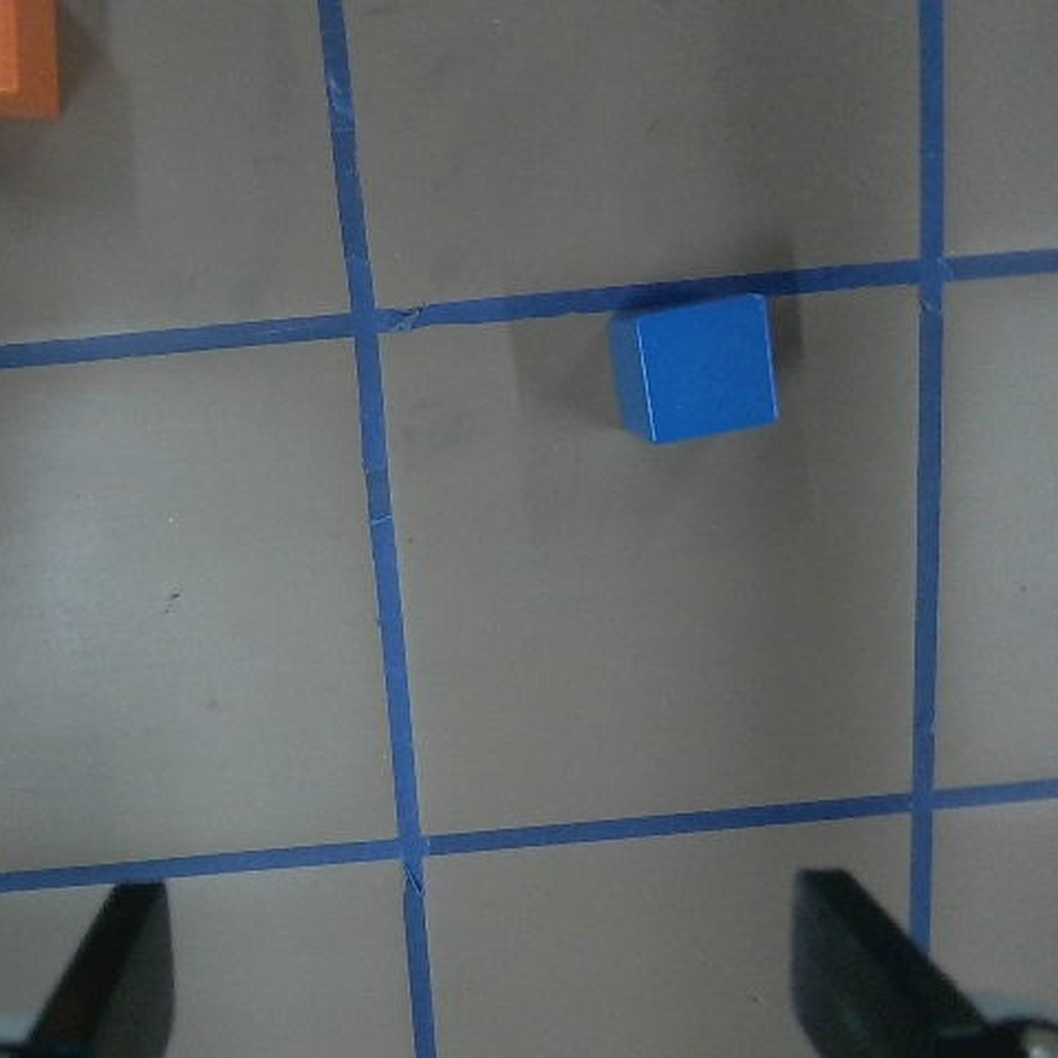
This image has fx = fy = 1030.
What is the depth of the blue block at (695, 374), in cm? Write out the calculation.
Actual size ≈ 4.8 cm
Edge pixels: (685, 308), (704, 434)
Apparent size = √((704 − 685)² + (434 − 308)²) = 127 px
Distance = focal length × actual size / apparent size = 1030 × 4.8 / 127 = 38.9 cm
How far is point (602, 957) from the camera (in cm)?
49.0
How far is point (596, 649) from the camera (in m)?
0.46
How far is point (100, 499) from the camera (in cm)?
44.2
